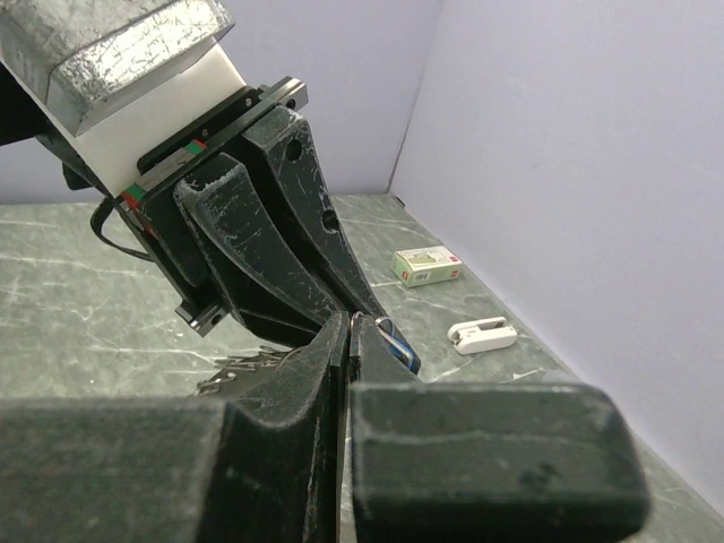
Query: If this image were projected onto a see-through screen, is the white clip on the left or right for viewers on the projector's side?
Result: right
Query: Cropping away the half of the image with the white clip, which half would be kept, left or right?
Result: left
